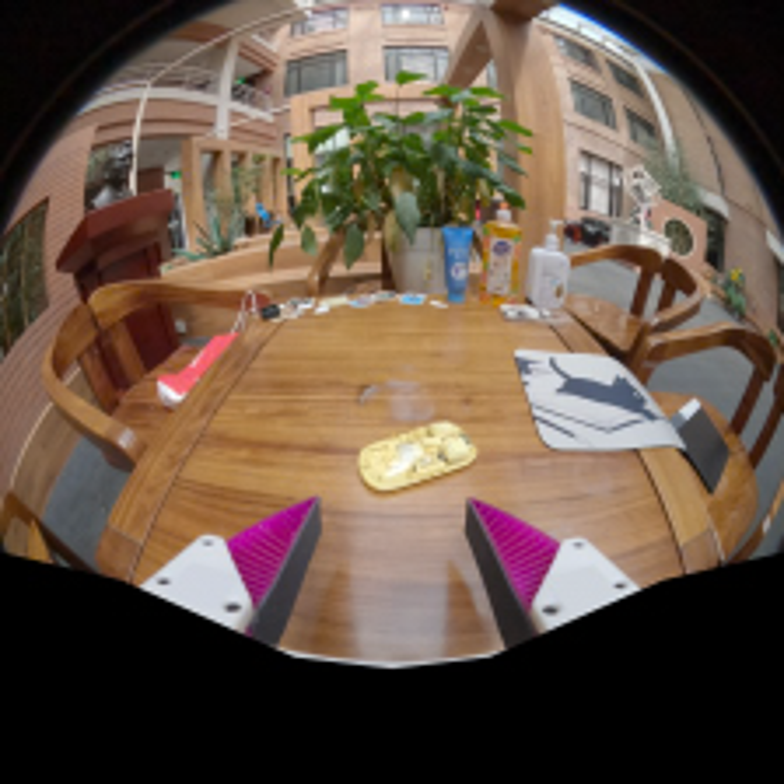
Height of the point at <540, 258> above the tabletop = 11 cm.
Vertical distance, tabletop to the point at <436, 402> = 0 cm.
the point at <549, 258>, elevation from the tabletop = 12 cm.
